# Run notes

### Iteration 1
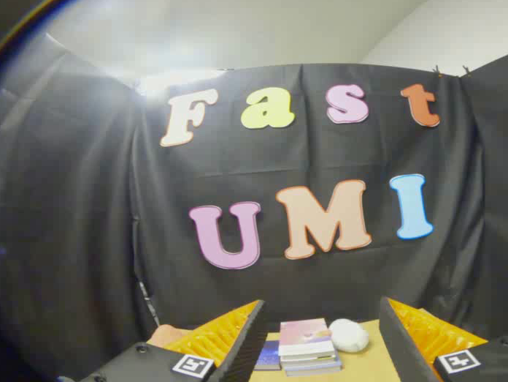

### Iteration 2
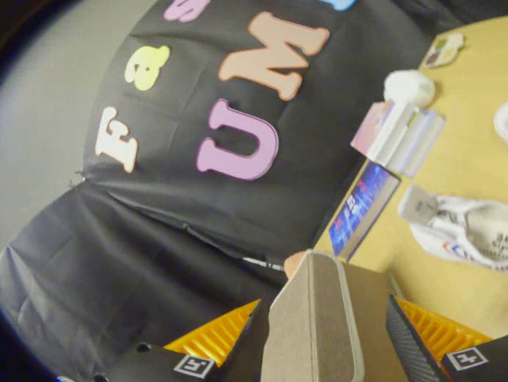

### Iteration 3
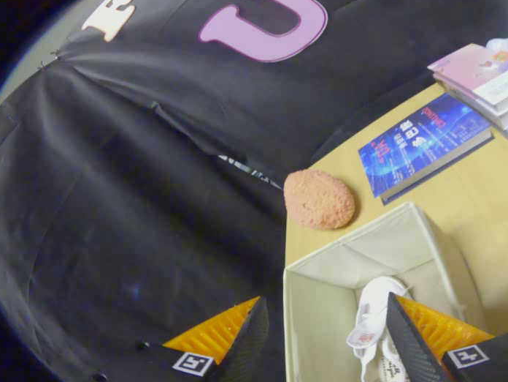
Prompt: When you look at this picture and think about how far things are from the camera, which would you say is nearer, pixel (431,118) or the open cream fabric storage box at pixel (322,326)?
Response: The open cream fabric storage box at pixel (322,326).

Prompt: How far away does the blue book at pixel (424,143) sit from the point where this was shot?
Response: 34.9 cm.

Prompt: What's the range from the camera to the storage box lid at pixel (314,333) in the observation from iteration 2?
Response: 19.1 cm.

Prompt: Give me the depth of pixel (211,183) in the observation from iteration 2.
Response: 98.9 cm.

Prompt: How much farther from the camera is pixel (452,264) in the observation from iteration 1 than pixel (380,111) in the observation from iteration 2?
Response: 17.3 cm.

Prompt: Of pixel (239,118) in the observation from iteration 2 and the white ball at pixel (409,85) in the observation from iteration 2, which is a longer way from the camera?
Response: Pixel (239,118) in the observation from iteration 2.

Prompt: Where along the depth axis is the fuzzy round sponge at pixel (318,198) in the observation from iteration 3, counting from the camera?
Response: 46.7 cm.

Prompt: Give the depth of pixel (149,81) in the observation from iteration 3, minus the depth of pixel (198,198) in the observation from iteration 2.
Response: -35.8 cm.

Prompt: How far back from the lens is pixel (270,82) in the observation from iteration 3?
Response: 63.7 cm.

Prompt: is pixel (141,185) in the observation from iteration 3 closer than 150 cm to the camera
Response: Yes.

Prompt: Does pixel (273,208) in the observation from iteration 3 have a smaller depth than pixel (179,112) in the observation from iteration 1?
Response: Yes.

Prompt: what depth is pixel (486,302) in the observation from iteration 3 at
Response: 15.7 cm.

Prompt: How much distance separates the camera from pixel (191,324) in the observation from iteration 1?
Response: 95.1 cm.

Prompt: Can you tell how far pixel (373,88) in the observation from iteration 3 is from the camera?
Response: 57.5 cm.

